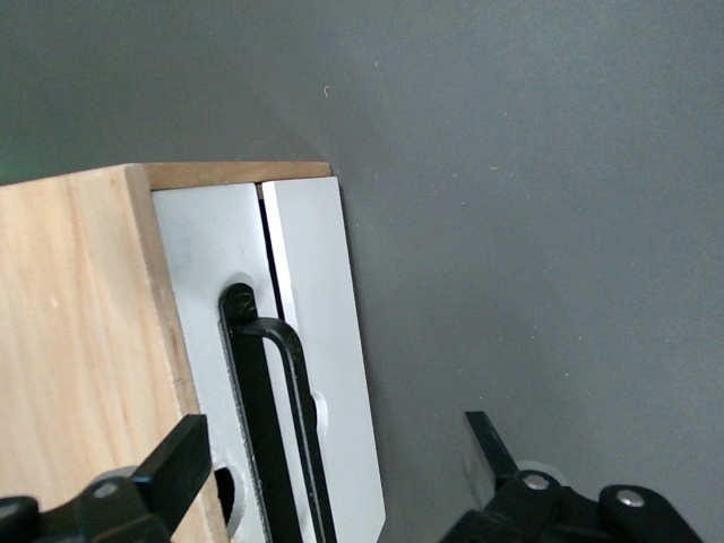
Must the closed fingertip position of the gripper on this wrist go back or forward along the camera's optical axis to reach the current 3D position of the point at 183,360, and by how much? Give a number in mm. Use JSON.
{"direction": "forward", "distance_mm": 35}

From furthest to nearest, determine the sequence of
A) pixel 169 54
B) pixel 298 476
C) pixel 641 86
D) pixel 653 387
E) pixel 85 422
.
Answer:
pixel 169 54
pixel 653 387
pixel 641 86
pixel 298 476
pixel 85 422

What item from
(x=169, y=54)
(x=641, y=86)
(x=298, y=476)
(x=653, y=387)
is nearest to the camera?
(x=298, y=476)

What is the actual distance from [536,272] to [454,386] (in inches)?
4.74

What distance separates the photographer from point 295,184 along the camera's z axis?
293mm

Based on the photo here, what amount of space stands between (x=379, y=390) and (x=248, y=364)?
189 millimetres

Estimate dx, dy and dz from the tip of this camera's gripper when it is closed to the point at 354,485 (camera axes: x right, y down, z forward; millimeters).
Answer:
(2, 107, 189)

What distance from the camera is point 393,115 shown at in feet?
1.12

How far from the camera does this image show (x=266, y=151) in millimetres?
384

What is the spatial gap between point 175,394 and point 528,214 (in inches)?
10.40

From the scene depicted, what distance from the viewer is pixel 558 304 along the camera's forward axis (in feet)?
1.10

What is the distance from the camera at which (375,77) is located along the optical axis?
339 millimetres

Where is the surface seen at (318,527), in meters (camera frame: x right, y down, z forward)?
(-0.027, 0.144, 0.249)

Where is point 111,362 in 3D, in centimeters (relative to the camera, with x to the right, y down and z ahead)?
(-11.8, 4.0, 20.2)

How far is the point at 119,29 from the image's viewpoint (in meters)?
0.40

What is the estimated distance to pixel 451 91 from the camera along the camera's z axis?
12.73 inches

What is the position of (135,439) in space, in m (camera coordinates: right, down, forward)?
(-0.111, 0.079, 0.210)

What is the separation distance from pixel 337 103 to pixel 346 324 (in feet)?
0.59

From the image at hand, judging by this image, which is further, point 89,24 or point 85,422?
point 89,24

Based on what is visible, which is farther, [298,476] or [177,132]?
[177,132]

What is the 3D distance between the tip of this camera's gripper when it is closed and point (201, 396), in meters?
0.08

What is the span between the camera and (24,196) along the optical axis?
0.20m

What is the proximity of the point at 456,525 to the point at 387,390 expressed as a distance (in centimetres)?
32.0

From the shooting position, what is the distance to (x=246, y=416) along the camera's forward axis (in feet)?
0.78

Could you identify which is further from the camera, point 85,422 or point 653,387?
point 653,387

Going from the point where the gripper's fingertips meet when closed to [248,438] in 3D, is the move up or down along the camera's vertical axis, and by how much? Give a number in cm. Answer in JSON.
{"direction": "down", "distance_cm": 2.6}

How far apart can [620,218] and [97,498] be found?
33.1 cm
